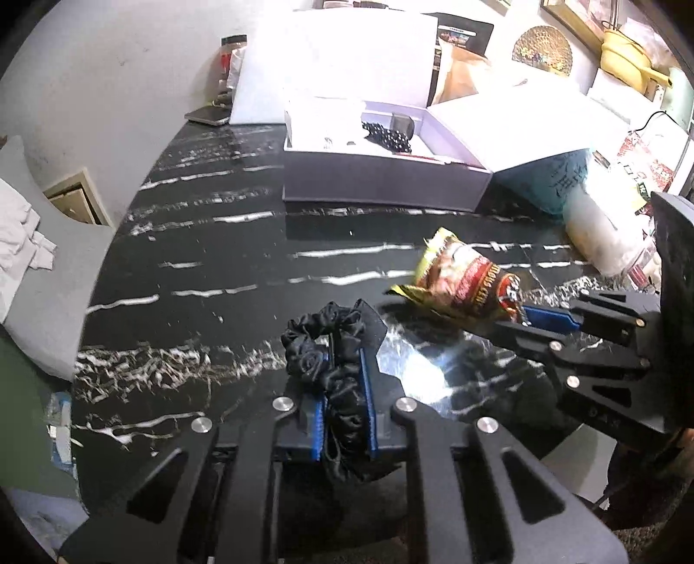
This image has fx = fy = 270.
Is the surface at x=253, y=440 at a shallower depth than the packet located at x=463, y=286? Yes.
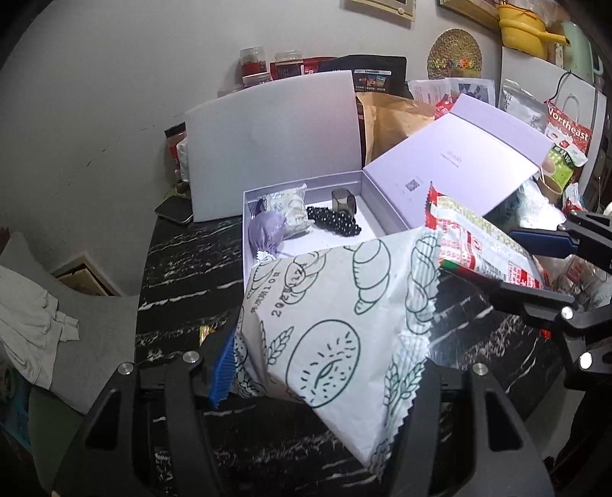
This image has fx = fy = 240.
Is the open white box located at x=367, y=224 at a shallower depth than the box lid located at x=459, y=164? No.
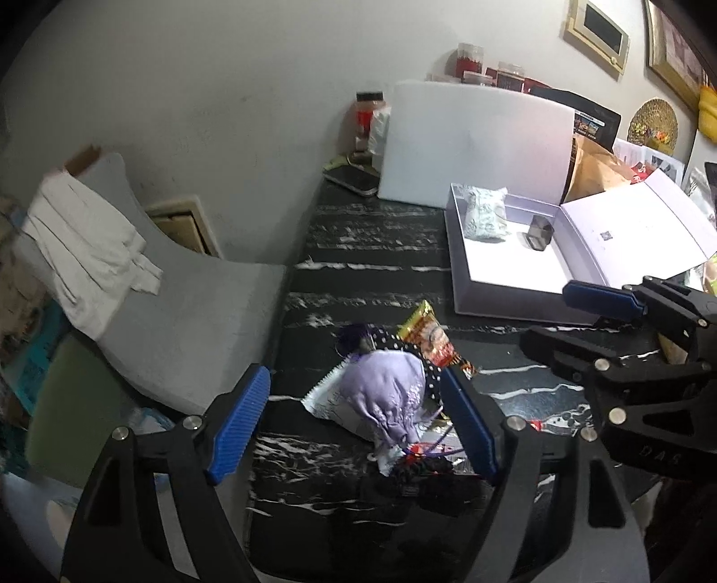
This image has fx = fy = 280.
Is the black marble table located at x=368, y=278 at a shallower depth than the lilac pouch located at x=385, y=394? No.
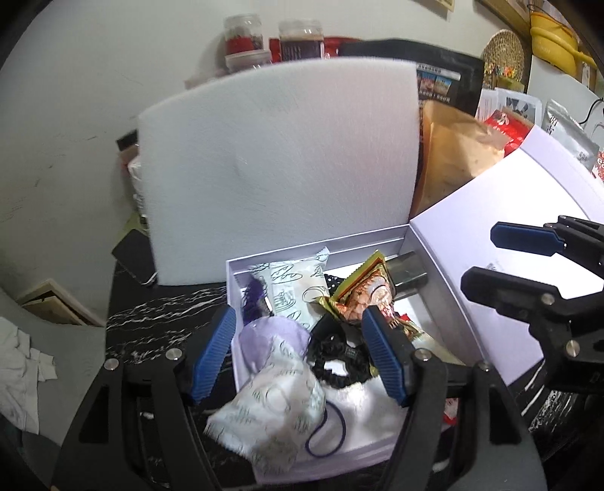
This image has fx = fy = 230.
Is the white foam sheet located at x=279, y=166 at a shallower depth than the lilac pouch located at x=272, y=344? No.
